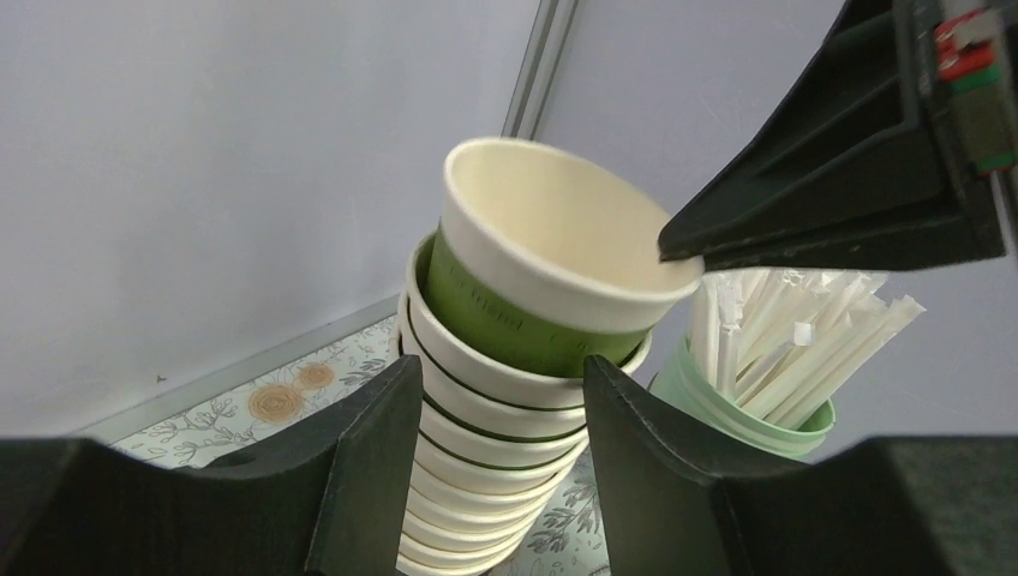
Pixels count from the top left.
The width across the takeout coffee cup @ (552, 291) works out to 68 mm.
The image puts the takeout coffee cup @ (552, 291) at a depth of 132 mm.
